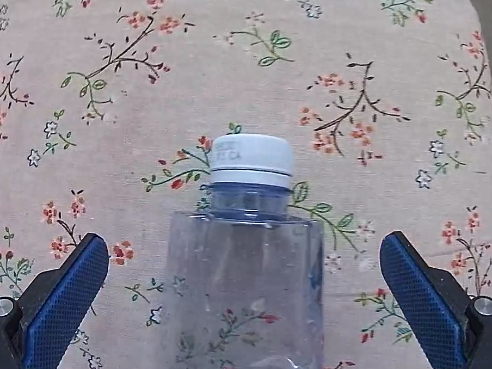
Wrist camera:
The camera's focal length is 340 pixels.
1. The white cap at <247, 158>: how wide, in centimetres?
Looks like 1.7cm.
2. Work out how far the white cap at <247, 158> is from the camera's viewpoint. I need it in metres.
Depth: 0.115m.
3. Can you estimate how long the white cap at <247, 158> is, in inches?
1.2in end to end.
